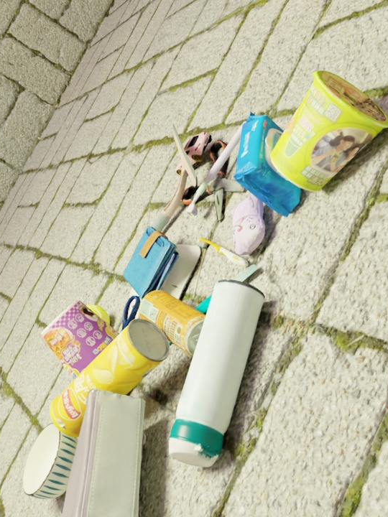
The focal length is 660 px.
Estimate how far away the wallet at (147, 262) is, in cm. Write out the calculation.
Opposite edges: (165, 236), (135, 292)
Physical size parallel to the image plane ≈ 10.5 cm
Size in pixels = √((165 - 135)² + (292 - 236)²) = 64 px
Depth = focal length × physical size / size in pixels = 660 × 10.5 / 64 = 108.3 cm
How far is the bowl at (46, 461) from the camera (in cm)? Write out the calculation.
Opposite edges: (52, 424), (34, 497)
Physical size parallel to the image plane ≈ 12.0 cm
Size in pixels = √((52 - 34)² + (497 - 424)²) = 75 px
Depth = focal length × physical size / size in pixels = 660 × 12.0 / 75 = 105.6 cm
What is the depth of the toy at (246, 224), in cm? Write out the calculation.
Opposite edges: (247, 196), (249, 254)
Physical size parallel to the image plane ≈ 8.4 cm
Size in pixels = √((249 - 247)² + (254 - 196)²) = 58 px
Depth = focal length × physical size / size in pixels = 660 × 8.4 / 58 = 95.6 cm
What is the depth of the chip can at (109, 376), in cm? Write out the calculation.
Opposite edges: (56, 428), (159, 329)
Physical size parallel to the image plane ≈ 20.4 cm
Size in pixels = √((159 - 56)² + (428 - 329)²) = 143 px
Depth = focal length × physical size / size in pixels = 660 × 20.4 / 143 = 94.2 cm
